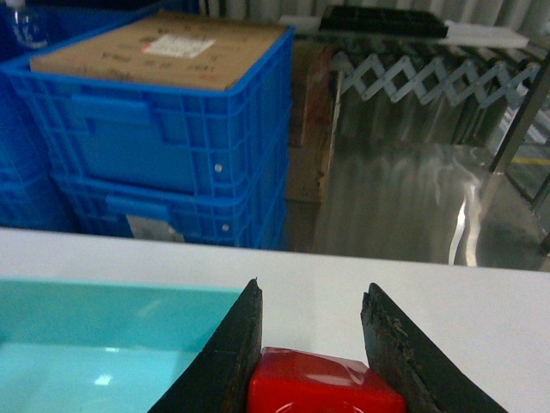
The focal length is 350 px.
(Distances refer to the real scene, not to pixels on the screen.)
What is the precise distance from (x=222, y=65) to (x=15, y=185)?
355 millimetres

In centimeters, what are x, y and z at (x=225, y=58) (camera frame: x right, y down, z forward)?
(-8.3, -24.6, 53.8)

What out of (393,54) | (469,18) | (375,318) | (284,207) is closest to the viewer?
(375,318)

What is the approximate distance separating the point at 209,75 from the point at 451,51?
1.098 m

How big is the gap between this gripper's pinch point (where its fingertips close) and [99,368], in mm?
343

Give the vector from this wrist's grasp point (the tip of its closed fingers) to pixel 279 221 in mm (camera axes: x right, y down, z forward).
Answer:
(-6, -7, 801)

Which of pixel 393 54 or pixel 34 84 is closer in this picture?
pixel 34 84

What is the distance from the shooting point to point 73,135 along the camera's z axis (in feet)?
1.601

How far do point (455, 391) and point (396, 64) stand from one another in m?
1.304

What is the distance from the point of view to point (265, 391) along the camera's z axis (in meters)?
0.071

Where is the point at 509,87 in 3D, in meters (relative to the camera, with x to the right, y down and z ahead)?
(0.795, -0.443, 1.177)

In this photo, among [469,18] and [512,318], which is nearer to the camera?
[512,318]

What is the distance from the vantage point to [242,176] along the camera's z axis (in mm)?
499

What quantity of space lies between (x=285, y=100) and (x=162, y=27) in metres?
0.271

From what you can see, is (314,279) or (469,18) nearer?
(314,279)

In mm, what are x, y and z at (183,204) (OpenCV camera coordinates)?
(-141, -17, 515)

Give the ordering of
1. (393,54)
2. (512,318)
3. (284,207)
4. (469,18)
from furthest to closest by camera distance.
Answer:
1. (469,18)
2. (393,54)
3. (284,207)
4. (512,318)

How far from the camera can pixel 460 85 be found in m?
1.216

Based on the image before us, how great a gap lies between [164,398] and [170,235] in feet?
1.719

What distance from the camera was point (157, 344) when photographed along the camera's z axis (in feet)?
1.170

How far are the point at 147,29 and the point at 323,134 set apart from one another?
50.6 cm

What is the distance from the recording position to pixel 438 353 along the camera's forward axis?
0.238 ft

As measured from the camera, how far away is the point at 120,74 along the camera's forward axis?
44.8cm

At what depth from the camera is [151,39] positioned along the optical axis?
0.605 m

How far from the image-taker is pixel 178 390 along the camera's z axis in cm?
6.2

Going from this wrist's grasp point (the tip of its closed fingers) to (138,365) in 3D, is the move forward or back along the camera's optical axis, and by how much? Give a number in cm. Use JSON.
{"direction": "forward", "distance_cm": 25.4}

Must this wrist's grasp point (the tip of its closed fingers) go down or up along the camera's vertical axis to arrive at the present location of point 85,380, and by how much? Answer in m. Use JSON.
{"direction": "down", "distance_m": 0.141}
